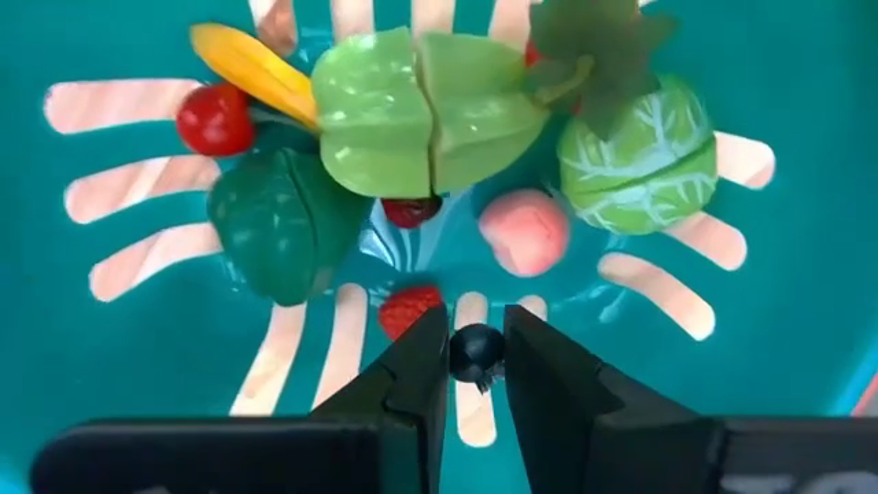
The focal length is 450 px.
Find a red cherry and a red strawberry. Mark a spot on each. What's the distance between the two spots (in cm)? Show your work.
Red cherry: pixel (214, 120), depth ≈ 15.0 cm
Red strawberry: pixel (409, 308), depth ≈ 18.4 cm
Offset across the image ≈ 9.3 cm
Depth offset = 18.4 − 15.0 = 3.4 cm
Distance = √(offset across the image² + depth offset²) = √(9.3² + 3.4²) = 9.9 cm
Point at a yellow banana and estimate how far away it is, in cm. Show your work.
Pixel: (254, 69)
Opposite edges: (246, 93), (272, 51)
Span in pixels = √((272 − 246)² + (93 − 51)²) = 49 px
Physical span ≈ 1.7 cm
Distance = focal length × physical span / span in pixels = 450 × 1.7 / 49 = 15.6 cm
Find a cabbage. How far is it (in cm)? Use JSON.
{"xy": [638, 144], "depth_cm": 13.1}
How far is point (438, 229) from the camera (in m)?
0.185
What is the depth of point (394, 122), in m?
0.127
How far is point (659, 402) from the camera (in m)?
0.062
